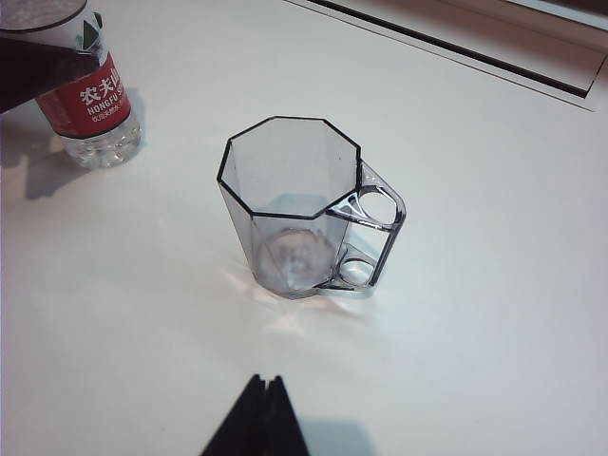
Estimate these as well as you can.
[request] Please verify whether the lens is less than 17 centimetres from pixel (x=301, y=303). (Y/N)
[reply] N.
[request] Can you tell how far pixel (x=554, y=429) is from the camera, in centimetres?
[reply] 24.9 centimetres.
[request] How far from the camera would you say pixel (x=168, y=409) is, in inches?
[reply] 10.0 inches.
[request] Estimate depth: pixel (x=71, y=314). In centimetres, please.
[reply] 29.0 centimetres.
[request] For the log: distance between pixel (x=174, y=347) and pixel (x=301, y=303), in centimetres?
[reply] 8.7 centimetres.
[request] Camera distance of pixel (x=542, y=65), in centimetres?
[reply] 46.1 centimetres.
